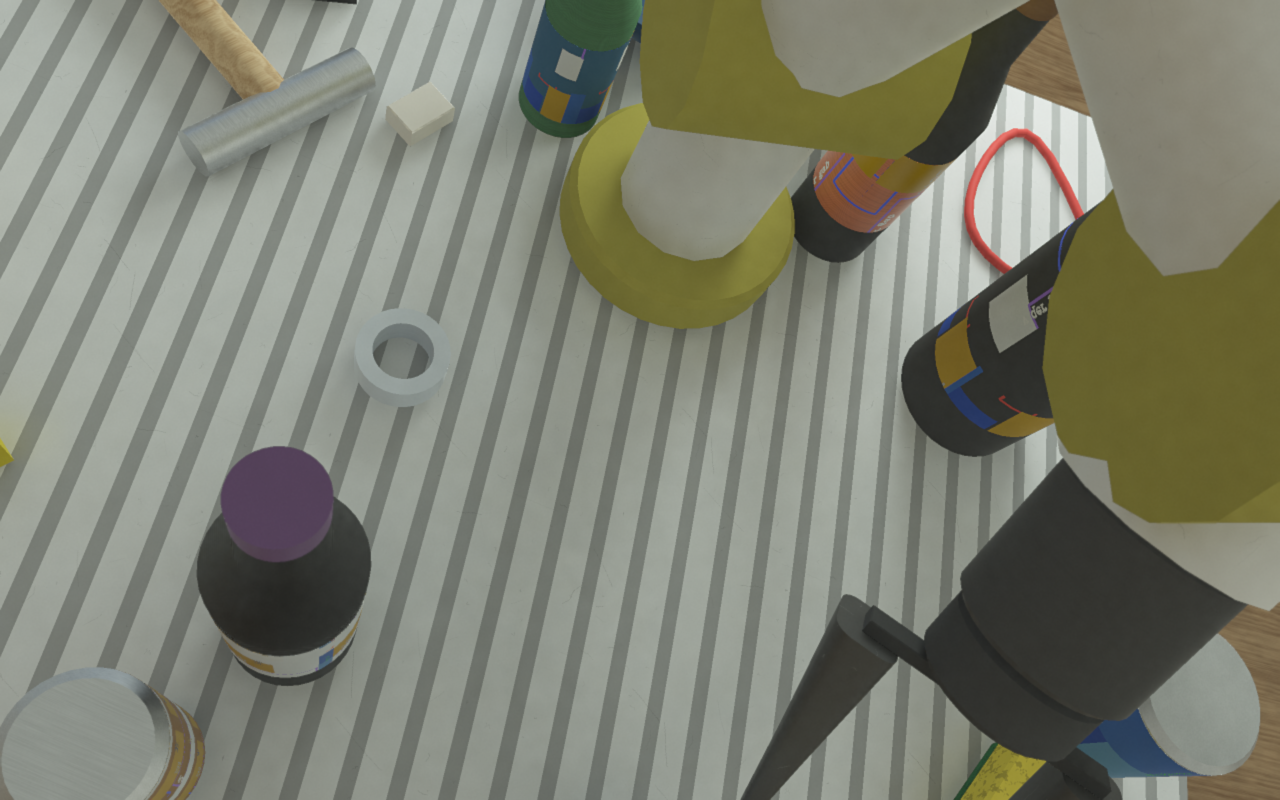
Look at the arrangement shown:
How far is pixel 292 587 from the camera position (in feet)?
1.081

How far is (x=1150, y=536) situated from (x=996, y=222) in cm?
45.8

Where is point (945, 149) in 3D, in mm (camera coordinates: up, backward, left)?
(135, -547, -165)

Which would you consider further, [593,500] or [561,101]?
[561,101]

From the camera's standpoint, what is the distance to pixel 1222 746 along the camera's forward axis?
0.489 meters

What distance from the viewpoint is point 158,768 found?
34.0 cm

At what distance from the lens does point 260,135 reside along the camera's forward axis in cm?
55.5

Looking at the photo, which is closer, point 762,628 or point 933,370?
point 762,628

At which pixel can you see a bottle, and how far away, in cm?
(284, 568), 30.6 cm

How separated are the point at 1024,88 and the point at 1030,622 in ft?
5.862

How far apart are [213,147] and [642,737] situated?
38.3 centimetres

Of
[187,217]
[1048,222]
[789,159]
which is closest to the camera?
[789,159]

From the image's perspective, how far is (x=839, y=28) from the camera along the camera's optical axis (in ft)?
1.240

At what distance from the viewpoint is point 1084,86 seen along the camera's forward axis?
0.294 m

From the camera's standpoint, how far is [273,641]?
0.354m

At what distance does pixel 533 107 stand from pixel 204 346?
0.240 m

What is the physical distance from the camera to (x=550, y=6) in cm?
55.4

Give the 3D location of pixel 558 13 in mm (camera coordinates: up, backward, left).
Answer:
(209, -549, 44)
